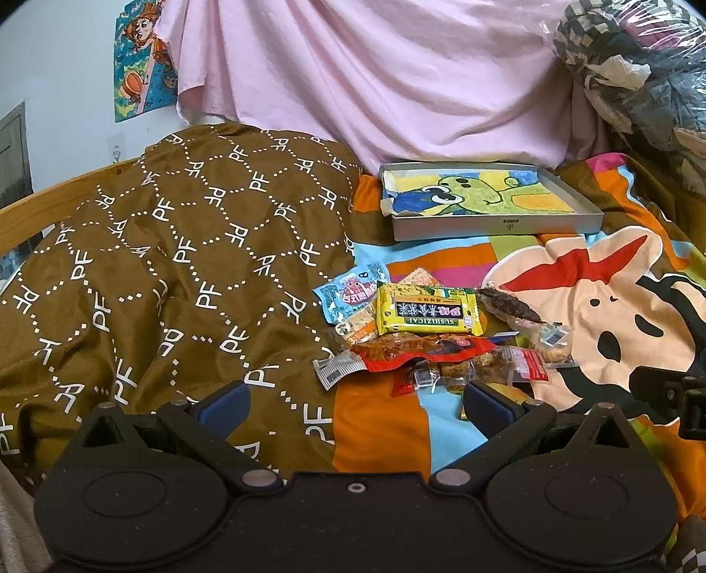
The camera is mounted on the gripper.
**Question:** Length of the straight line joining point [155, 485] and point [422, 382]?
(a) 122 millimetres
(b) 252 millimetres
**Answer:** b

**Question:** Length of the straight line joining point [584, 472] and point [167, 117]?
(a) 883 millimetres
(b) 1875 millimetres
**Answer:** a

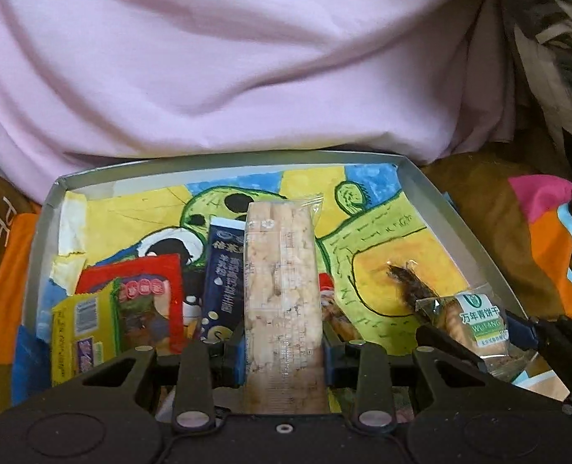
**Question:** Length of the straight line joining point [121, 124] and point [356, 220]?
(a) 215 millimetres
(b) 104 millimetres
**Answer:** a

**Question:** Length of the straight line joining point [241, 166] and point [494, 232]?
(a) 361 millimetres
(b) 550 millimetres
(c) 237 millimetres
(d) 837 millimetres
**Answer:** c

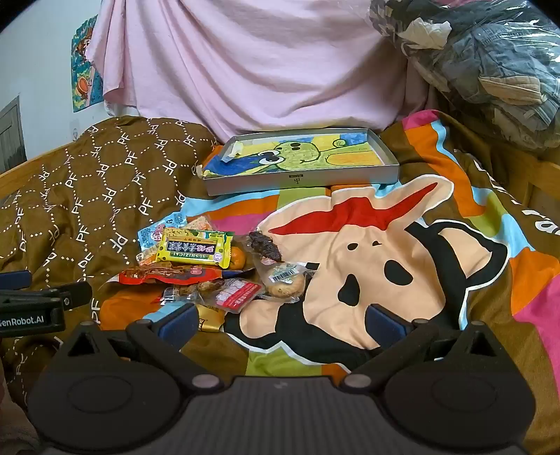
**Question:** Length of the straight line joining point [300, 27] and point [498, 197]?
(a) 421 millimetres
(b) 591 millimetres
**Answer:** b

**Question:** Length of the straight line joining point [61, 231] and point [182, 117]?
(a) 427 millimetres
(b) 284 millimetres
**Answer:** a

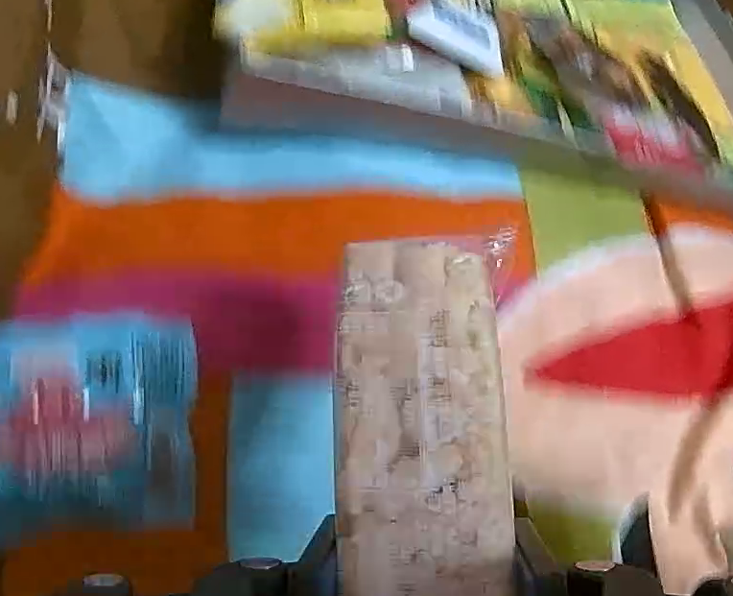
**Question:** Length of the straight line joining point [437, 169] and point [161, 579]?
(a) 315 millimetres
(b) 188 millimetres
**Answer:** b

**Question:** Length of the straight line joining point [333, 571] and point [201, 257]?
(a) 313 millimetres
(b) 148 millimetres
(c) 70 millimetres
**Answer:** b

